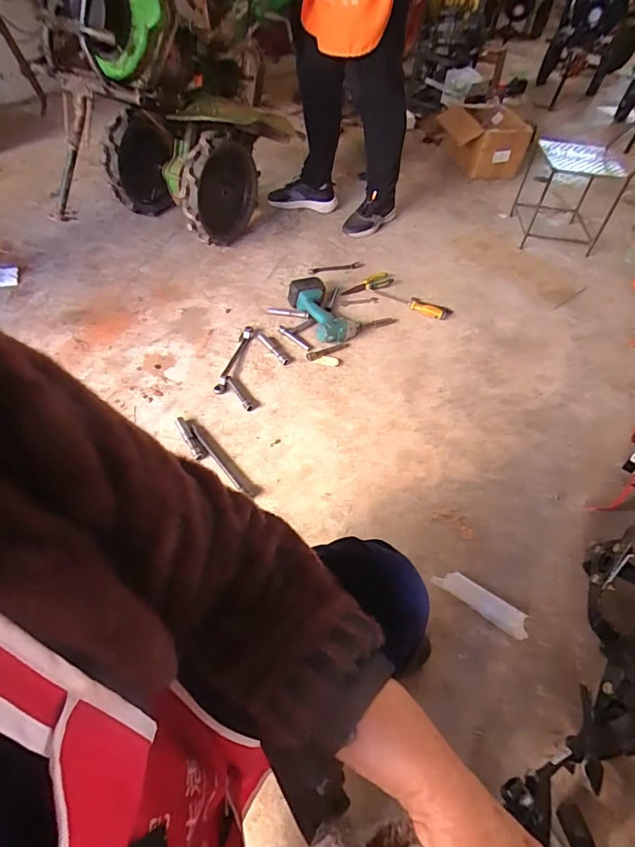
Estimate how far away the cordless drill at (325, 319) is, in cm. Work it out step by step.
Edge pixels: (294, 280), (345, 342)
Physical size parallel to the image plane ≈ 24.8 cm
Apparent size = √((345 - 294)² + (342 - 280)²) = 80 px
Focal length ≈ 420 px
Depth = focal length × physical size / apparent size = 420 × 24.8 / 80 = 130.2 cm
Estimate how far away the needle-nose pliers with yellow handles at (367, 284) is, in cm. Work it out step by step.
Edge pixels: (340, 292), (393, 276)
Physical size parallel to the image plane ≈ 19.0 cm
Apparent size = √((393 - 340)² + (292 - 276)²) = 55 px
Depth = focal length × physical size / apparent size = 420 × 19.0 / 55 = 145.1 cm
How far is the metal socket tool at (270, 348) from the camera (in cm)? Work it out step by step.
Edge pixels: (257, 332), (288, 364)
Physical size parallel to the image plane ≈ 13.2 cm
Apparent size = √((288 - 257)² + (364 - 332)²) = 45 px
Depth = focal length × physical size / apparent size = 420 × 13.2 / 45 = 123.2 cm
